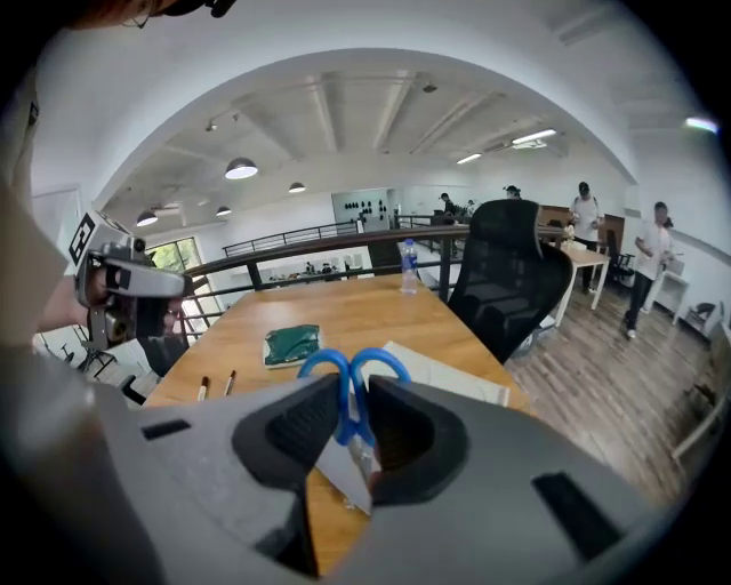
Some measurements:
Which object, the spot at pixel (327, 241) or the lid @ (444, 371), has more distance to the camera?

The more distant is the spot at pixel (327, 241).

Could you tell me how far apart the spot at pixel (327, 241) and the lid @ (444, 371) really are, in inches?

I get 35.9 in.

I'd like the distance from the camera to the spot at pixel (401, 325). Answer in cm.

54.7 cm.

